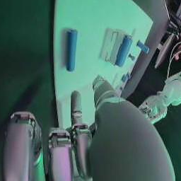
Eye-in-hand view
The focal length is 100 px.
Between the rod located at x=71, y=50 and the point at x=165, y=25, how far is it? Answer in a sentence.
A straight line from the point at x=165, y=25 to the rod located at x=71, y=50 would be 703 millimetres long.
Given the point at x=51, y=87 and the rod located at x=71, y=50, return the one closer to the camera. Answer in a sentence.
When the point at x=51, y=87 and the rod located at x=71, y=50 are compared by distance to the camera, the closer is the rod located at x=71, y=50.
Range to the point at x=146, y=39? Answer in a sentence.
The estimated depth of the point at x=146, y=39 from the camera is 364 millimetres.
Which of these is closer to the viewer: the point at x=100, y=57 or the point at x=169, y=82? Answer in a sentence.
Of the point at x=100, y=57 and the point at x=169, y=82, the camera is closer to the point at x=100, y=57.
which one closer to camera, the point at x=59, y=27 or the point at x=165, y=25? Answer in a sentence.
In the depth comparison of the point at x=59, y=27 and the point at x=165, y=25, the closer one is the point at x=59, y=27.
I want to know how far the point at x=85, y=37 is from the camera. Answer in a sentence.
The distance between the lens and the point at x=85, y=37 is 154 millimetres.
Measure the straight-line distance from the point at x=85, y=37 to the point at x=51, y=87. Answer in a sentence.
A straight line from the point at x=85, y=37 to the point at x=51, y=87 would be 88 millimetres long.
